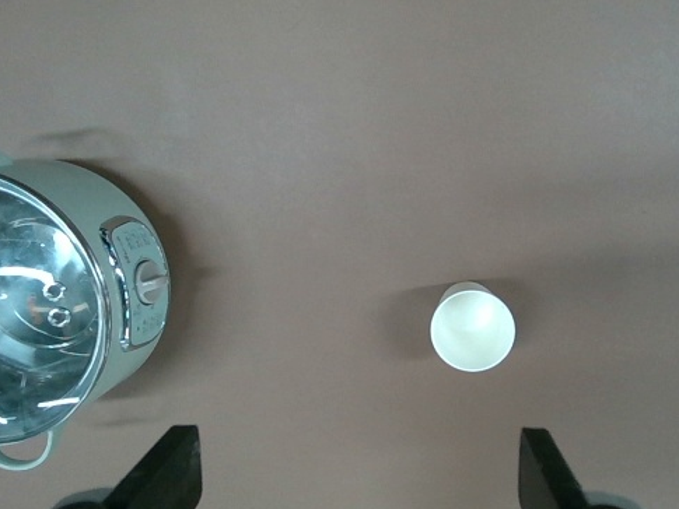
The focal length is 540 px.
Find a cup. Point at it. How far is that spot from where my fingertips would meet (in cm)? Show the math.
Where the fingertips would meet: at (359, 457), depth ≈ 16.4 cm
Cup: at (471, 329), depth ≈ 51.7 cm
Ahead = object depth - fingertip depth = 51.7 - 16.4 = 35.3 cm
Right of the fingertips ≈ 8.4 cm
Down from the fingertips ≈ 1.1 cm
Straight-line distance = √(ahead² + right² + down²) = √(35.3² + 8.4² + 1.1²) = 36.3 cm
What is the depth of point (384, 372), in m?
0.592
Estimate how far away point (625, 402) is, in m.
0.590
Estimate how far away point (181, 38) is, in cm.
53.8
